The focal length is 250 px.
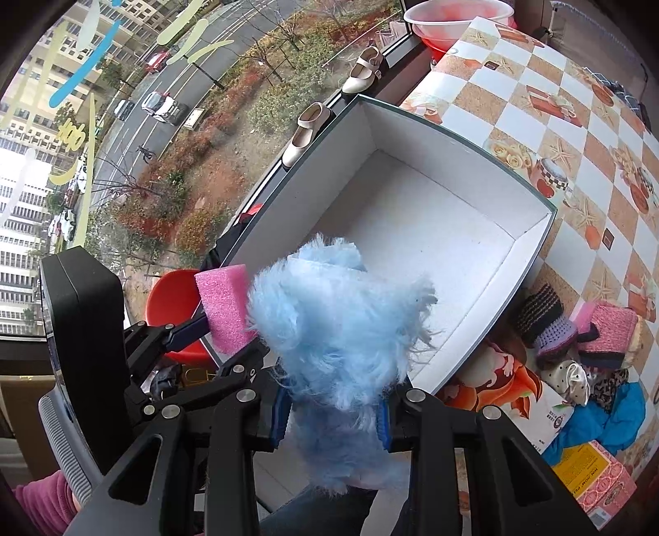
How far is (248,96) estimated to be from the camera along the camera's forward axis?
1.777 meters

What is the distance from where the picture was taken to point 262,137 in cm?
161.0

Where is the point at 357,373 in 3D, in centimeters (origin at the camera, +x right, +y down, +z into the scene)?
(0.9, 3.2, 8.4)

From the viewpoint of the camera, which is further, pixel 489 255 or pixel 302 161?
pixel 489 255

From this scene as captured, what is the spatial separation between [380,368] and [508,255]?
0.740 feet

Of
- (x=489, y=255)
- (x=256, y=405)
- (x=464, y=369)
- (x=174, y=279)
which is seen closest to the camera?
(x=256, y=405)

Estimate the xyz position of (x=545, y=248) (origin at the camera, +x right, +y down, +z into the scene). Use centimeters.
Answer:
(23.9, -3.7, 20.8)

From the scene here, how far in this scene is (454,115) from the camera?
0.252m

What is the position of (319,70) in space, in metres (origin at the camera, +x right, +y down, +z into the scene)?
(-0.108, -1.764, 1.575)

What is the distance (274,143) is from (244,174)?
1.011ft

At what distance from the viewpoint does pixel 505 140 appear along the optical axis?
0.228 meters

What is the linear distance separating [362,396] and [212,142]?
2.413m

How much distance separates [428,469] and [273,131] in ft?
6.439

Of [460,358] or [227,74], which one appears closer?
[460,358]

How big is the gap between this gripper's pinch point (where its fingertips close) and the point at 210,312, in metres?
0.112

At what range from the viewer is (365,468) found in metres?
0.102

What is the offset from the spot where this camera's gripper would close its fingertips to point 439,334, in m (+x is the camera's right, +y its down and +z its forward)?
(0.109, 0.017, 0.113)

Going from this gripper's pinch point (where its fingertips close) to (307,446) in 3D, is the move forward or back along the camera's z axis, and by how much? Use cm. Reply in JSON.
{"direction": "back", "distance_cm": 2.6}

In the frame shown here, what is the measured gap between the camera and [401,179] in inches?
10.60

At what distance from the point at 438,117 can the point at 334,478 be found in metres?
0.378

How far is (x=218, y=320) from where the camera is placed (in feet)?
0.594

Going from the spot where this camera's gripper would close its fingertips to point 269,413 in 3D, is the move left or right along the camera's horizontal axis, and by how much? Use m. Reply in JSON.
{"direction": "left", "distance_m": 0.021}

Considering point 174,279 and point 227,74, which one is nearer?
point 174,279

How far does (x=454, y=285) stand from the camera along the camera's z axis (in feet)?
0.793

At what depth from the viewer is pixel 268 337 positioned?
0.088 m

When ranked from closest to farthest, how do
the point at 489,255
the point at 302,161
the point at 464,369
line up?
the point at 464,369, the point at 302,161, the point at 489,255

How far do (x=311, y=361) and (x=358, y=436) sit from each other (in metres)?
0.047
